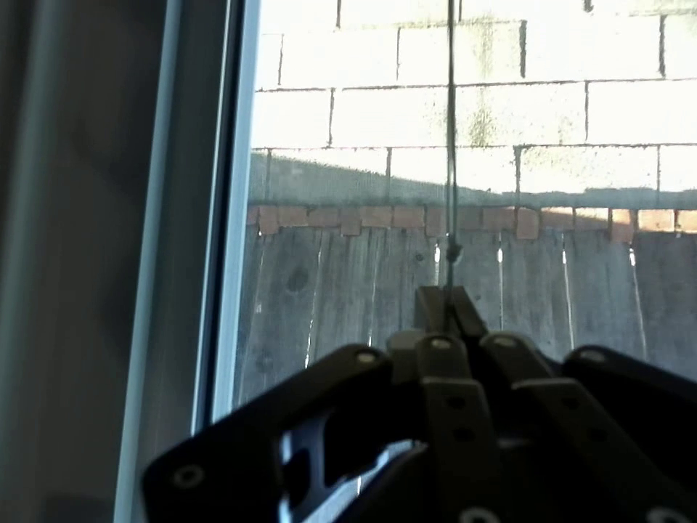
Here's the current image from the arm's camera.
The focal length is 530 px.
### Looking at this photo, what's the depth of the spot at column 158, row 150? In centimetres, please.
22 centimetres

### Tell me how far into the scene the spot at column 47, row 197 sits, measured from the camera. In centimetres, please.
21 centimetres

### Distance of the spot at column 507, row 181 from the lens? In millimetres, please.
1526 millimetres

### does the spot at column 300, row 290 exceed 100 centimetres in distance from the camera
yep

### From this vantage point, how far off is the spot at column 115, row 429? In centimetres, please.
20 centimetres

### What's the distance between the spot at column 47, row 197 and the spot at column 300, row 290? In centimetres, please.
138 centimetres

